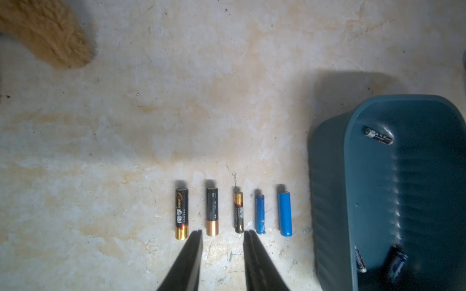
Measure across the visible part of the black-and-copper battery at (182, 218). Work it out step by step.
Actual span: about 5.1 cm
Edges: (182, 188), (182, 239)
Apparent span = 239 - 188 = 51 px
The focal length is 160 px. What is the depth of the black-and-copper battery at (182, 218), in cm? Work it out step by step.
Distance from the camera = focal length * actual span / apparent span = 160 * 5.1 / 51 = 16.0 cm
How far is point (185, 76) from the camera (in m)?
0.190
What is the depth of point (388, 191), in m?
0.233
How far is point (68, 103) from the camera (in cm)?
16.8
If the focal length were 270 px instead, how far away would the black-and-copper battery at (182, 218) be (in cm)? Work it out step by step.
Distance from the camera = focal length * actual span / apparent span = 270 * 5.1 / 51 = 27.0 cm
